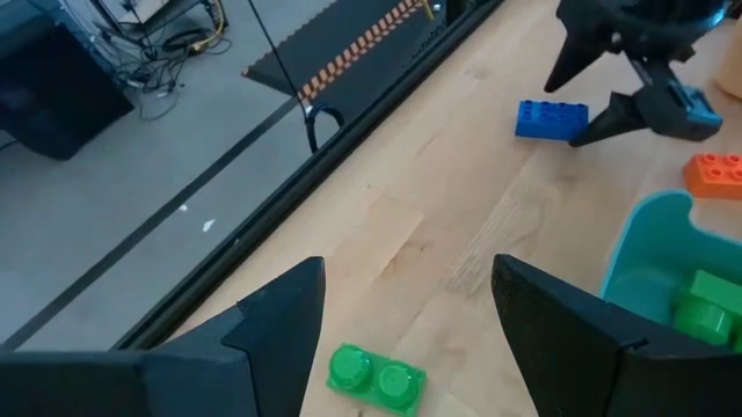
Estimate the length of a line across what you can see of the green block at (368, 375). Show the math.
Physical span ≈ 6.4 cm
Endpoints: (329, 361), (421, 396)
Span in the image = √((421 − 329)² + (396 − 361)²) = 98 px
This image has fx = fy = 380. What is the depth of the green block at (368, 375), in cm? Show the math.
Distance from the camera = focal length × physical span ÷ span in the image = 380 × 6.4 ÷ 98 = 24.8 cm
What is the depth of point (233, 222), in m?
1.450
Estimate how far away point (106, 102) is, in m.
1.882
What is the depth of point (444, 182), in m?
0.360
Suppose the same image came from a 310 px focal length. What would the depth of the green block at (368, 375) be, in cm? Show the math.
Distance from the camera = focal length × physical span ÷ span in the image = 310 × 6.4 ÷ 98 = 20.2 cm
